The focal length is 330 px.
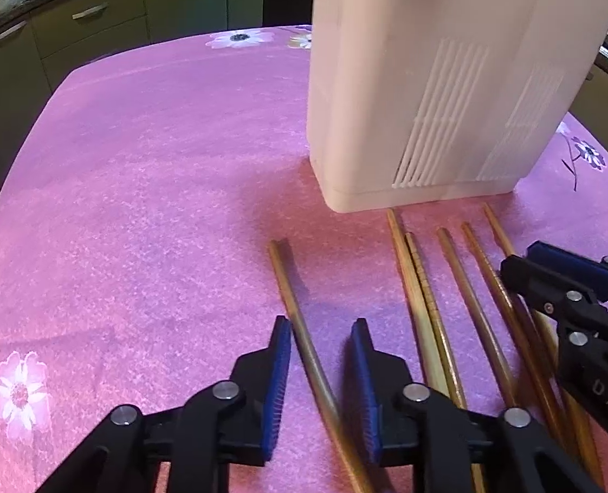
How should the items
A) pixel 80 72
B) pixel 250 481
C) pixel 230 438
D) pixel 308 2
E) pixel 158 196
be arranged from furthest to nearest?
1. pixel 308 2
2. pixel 80 72
3. pixel 158 196
4. pixel 250 481
5. pixel 230 438

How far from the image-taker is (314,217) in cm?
16.7

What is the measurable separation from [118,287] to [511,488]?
0.16 m

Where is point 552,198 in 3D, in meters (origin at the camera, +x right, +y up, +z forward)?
(0.181, 0.035, 0.193)

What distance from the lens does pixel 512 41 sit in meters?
0.09

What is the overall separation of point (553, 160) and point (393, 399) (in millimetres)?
269

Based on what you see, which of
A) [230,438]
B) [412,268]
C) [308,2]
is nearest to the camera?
[230,438]

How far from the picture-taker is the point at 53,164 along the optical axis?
18.8 centimetres

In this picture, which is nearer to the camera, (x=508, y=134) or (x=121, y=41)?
(x=508, y=134)

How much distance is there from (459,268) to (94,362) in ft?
0.57

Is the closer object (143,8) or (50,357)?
(50,357)

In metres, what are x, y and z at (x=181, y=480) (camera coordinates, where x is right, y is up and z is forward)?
(-0.026, -0.048, 0.053)

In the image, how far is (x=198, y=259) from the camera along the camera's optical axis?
0.15 meters

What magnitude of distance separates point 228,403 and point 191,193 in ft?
0.41

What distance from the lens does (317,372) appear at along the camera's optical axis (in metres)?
0.12

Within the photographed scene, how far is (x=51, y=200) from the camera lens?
6.61 inches

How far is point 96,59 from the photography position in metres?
1.01

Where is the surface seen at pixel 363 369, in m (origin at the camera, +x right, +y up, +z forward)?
(0.017, -0.036, 0.092)

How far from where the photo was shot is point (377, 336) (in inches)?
5.20

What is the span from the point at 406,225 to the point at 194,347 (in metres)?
0.12

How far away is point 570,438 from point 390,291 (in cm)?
11.8

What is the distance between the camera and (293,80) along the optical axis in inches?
10.01

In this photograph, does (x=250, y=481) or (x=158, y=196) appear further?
(x=158, y=196)
